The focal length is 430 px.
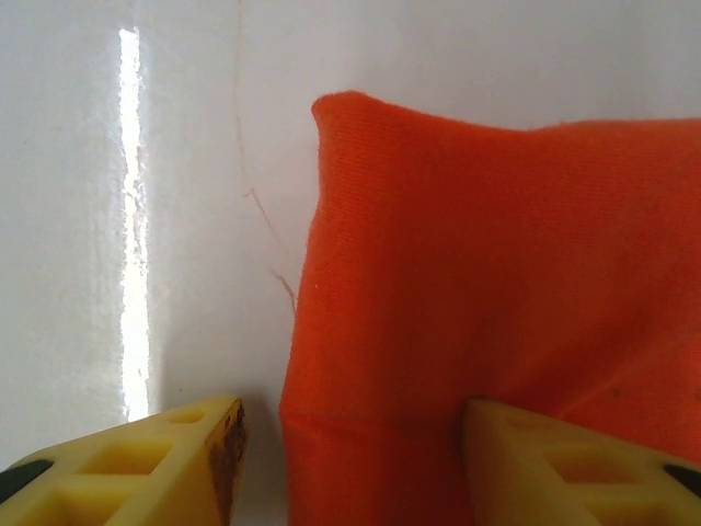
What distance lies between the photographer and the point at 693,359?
0.10 meters

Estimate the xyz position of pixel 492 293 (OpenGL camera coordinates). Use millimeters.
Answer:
(31, -6, -92)

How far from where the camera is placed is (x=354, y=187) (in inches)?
3.22

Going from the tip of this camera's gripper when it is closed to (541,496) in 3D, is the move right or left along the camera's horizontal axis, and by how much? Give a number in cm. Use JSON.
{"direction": "right", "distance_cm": 2.5}

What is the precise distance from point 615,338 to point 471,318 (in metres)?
0.04

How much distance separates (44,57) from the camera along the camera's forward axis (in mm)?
89

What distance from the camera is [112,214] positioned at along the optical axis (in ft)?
0.30

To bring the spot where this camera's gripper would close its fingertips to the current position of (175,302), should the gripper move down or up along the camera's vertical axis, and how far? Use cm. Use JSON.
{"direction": "up", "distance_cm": 2.5}

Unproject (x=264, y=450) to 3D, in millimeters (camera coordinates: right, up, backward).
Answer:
(-19, -44, -99)

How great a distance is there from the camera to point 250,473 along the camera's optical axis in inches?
3.91

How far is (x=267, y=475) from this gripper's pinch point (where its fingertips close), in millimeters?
26

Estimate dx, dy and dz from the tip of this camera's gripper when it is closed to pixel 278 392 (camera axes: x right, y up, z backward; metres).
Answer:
(-0.017, 0.004, -0.005)

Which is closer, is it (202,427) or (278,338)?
(202,427)

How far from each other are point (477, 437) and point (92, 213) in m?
0.09

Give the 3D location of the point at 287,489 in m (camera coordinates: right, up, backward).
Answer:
(-0.013, -0.050, -0.094)

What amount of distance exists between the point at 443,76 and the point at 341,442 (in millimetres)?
84

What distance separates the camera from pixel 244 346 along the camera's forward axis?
9.7cm

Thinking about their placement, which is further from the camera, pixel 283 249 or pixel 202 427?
pixel 283 249

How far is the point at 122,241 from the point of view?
0.306 ft

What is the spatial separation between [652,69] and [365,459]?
4.52 inches

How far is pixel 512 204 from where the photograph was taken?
0.09 m

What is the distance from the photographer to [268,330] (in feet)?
0.32

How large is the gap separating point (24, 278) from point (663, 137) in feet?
0.46

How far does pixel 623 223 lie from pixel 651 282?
16 millimetres
